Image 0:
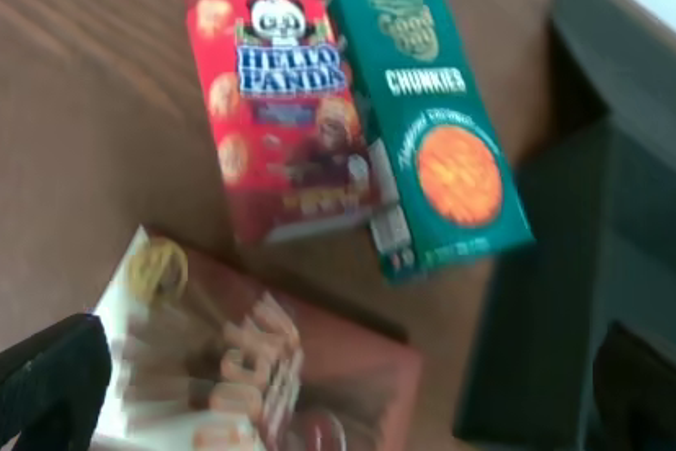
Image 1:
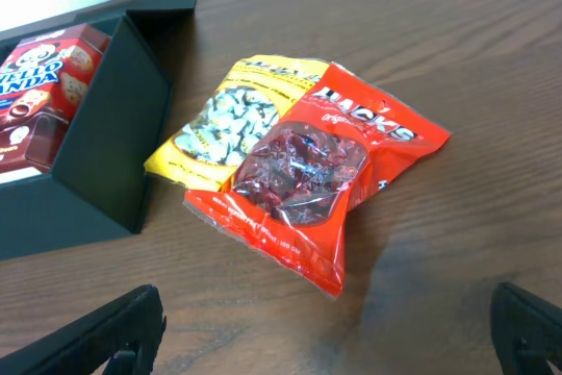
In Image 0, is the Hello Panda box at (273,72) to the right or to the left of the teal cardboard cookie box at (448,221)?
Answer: left
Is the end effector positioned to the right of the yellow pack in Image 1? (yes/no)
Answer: yes
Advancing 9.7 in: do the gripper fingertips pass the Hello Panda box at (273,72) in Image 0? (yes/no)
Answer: yes
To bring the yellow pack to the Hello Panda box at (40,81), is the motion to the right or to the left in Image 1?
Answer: left
